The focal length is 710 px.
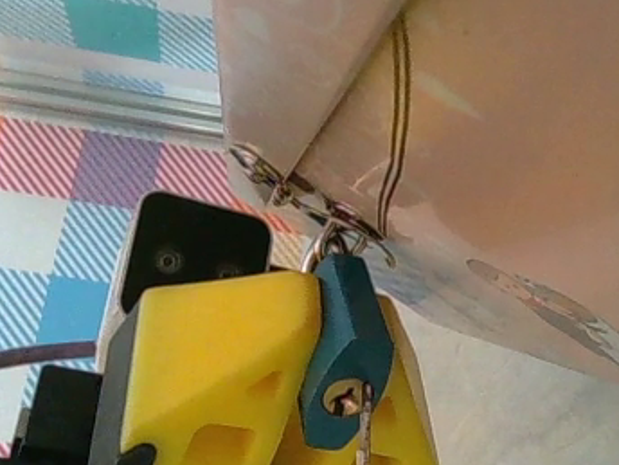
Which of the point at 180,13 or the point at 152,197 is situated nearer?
the point at 152,197

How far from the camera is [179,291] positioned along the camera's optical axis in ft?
0.43

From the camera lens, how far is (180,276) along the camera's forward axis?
0.667ft

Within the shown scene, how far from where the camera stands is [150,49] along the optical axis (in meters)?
0.75

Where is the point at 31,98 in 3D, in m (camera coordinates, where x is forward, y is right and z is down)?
(0.814, -0.309, -0.149)

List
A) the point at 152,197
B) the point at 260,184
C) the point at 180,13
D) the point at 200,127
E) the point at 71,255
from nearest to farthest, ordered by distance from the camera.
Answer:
the point at 260,184
the point at 152,197
the point at 180,13
the point at 71,255
the point at 200,127

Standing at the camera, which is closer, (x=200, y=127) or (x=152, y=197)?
(x=152, y=197)

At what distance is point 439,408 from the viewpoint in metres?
0.46

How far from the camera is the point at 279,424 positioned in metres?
0.12

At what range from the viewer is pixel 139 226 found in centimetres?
20.3

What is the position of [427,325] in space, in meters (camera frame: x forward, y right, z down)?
(0.523, 0.088, 0.070)

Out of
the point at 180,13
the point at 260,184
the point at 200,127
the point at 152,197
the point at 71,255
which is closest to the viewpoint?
the point at 260,184

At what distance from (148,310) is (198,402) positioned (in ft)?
0.08

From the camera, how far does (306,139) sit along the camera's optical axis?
0.359 feet

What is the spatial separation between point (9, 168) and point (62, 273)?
0.14 m

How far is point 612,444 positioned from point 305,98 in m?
0.22

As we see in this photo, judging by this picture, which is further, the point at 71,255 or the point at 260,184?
the point at 71,255

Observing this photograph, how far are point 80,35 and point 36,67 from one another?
9.6 centimetres

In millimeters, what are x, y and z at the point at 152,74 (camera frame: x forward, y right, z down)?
(794, -171, -171)

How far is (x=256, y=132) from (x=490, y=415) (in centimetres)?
30.1

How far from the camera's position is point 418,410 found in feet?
0.41

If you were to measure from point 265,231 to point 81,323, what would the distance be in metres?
0.59

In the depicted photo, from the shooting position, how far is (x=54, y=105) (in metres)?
0.82
